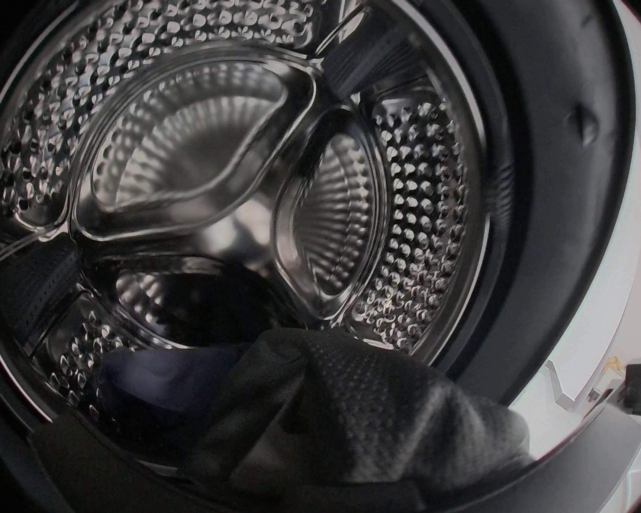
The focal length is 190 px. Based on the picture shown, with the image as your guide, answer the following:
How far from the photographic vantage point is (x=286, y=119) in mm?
216

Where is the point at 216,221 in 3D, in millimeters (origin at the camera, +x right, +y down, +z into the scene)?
(-124, -41, 215)

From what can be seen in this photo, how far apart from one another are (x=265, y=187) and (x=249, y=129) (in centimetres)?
7.6

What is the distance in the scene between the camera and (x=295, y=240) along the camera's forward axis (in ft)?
0.903

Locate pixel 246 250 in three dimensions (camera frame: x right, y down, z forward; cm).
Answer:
(-9.6, -0.8, 24.2)

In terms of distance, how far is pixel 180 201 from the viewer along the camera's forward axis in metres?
0.195

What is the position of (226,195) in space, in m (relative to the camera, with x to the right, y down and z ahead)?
(-0.110, -0.071, 0.209)

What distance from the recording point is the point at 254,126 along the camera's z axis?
0.671 ft

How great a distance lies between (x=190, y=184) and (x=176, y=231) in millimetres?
59

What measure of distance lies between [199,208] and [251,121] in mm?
122

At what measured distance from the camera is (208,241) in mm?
222

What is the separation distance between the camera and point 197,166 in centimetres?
19.2

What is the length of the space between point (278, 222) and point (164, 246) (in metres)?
0.151

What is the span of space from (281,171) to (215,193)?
85 mm

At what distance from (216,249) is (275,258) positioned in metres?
0.078

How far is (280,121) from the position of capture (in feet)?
0.707

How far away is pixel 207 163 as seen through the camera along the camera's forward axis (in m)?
0.195

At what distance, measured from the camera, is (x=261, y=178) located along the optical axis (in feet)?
0.726
